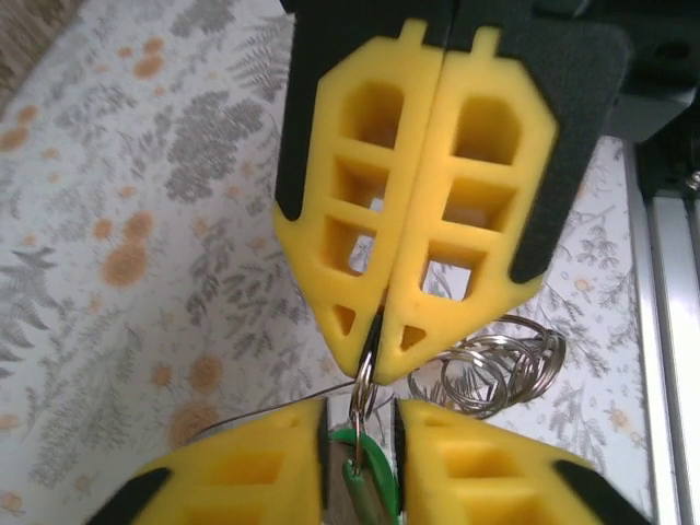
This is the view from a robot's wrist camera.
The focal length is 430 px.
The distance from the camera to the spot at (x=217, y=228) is 39.9 cm.
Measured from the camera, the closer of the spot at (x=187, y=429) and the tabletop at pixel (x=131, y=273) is the spot at (x=187, y=429).
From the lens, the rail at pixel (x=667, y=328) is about 30.2 cm away.
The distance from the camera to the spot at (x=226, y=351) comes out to 34.2 cm.
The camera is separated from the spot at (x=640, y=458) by 26.8 cm.
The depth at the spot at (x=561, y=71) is 6.4 cm.
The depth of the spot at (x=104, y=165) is 46.1 cm.
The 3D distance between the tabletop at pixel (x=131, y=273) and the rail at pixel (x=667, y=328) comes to 44.0 cm.
